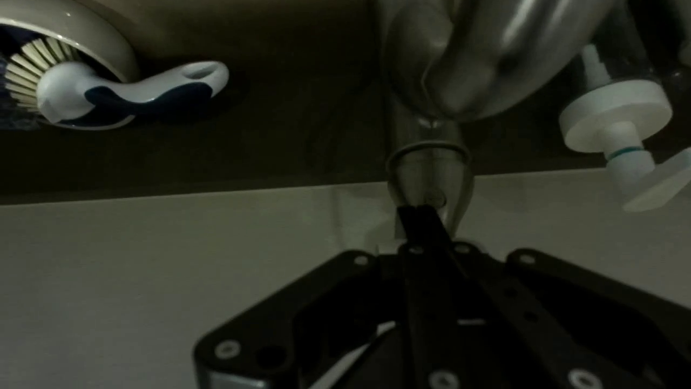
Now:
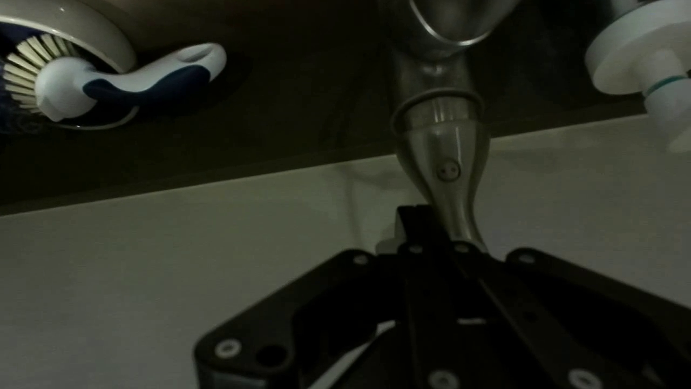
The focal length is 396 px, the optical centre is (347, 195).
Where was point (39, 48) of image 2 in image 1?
[44, 51]
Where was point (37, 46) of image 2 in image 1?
[42, 49]
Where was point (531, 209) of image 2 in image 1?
[501, 245]
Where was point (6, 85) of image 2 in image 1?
[7, 84]
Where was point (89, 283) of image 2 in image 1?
[69, 284]
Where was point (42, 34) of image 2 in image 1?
[47, 38]
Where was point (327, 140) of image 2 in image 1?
[318, 163]
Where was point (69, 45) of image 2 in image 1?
[73, 50]
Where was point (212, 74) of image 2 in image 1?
[214, 91]
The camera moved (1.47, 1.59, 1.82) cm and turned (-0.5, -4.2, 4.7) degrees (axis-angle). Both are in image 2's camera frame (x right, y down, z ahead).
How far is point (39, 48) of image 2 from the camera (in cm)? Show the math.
Match in image 1: (44, 51)
Lens distortion: small
Corrected for the turn = (44, 51) rotated by (0.5, 4.2, -4.7) degrees = (77, 78)
Parallax in x = 77 - 39 = 38 px
Pixels from centre = 77 - 347 = -270 px
Depth = (focal length × move right - pixels from centre × move ahead) / parallax = (396 × 1.47 - (-270) × 1.82) / 38 = (582.12 - (-491.4)) / 38 = 1073.52 / 38 = 28.3 cm
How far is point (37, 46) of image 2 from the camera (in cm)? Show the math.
Match in image 1: (42, 49)
Lens distortion: small
Corrected for the turn = (42, 49) rotated by (0.5, 4.2, -4.7) degrees = (75, 76)
Parallax in x = 75 - 37 = 38 px
Pixels from centre = 75 - 347 = -272 px
Depth = (focal length × move right - pixels from centre × move ahead) / parallax = (396 × 1.47 - (-272) × 1.82) / 38 = (582.12 - (-495.04)) / 38 = 1077.16 / 38 = 28.3 cm
